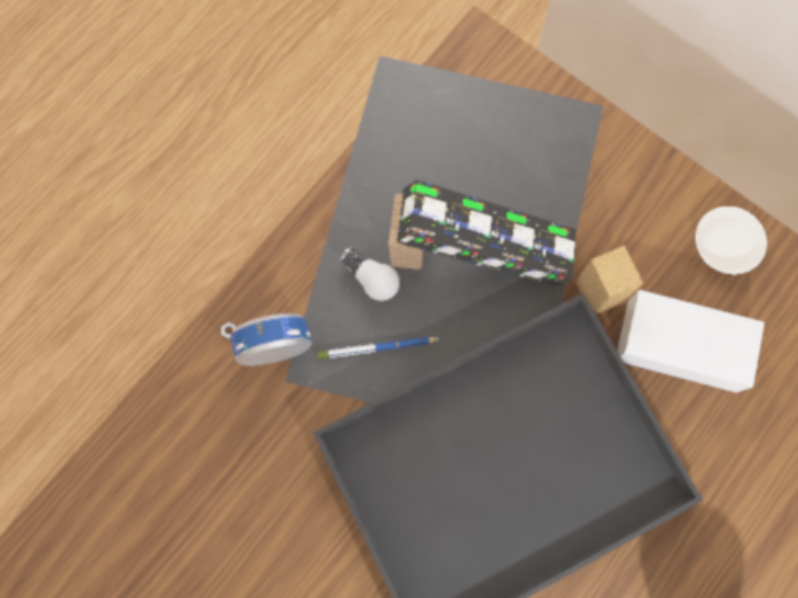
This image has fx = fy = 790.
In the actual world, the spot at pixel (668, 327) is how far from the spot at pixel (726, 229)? 16.5 centimetres
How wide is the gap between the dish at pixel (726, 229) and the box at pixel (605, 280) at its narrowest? 10.5 centimetres
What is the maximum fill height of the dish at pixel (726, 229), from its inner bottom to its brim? 1.5 centimetres
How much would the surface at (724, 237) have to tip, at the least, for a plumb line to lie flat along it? 90 deg
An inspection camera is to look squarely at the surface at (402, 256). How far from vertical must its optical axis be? 90 deg
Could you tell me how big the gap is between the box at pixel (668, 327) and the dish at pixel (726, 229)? 5.7 centimetres
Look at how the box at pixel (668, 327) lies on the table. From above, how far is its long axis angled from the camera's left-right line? 16 deg
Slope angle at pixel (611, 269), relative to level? 0 deg
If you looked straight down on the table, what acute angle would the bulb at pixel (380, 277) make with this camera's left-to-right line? 39 deg
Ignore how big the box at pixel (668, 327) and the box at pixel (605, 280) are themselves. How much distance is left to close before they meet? 0.6 centimetres
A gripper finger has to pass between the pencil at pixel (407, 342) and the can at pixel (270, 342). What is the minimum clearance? 1.5 centimetres
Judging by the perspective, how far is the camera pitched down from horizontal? 76 deg
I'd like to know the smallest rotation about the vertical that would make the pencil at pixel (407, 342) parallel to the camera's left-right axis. 8 deg
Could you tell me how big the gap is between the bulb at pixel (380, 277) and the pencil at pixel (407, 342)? 4.9 centimetres
